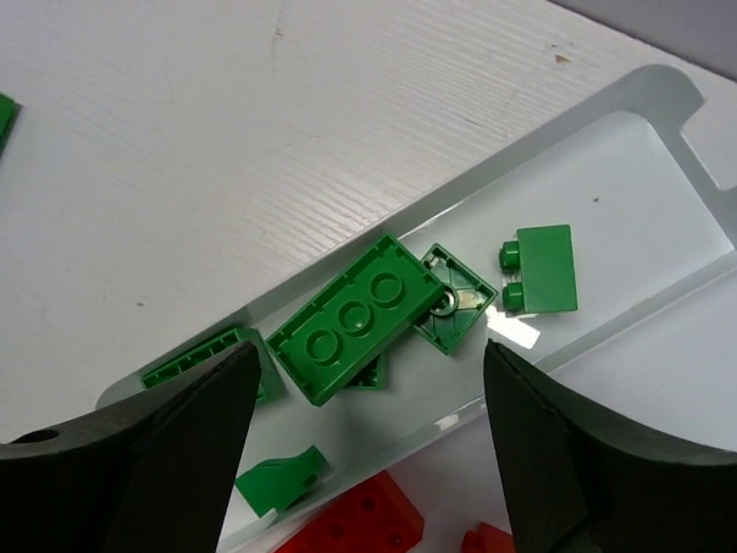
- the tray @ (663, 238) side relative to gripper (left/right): right
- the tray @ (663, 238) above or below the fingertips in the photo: above
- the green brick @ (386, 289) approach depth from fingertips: 3.7 centimetres
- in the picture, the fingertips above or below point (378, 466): above
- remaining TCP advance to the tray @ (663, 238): 6.5 centimetres
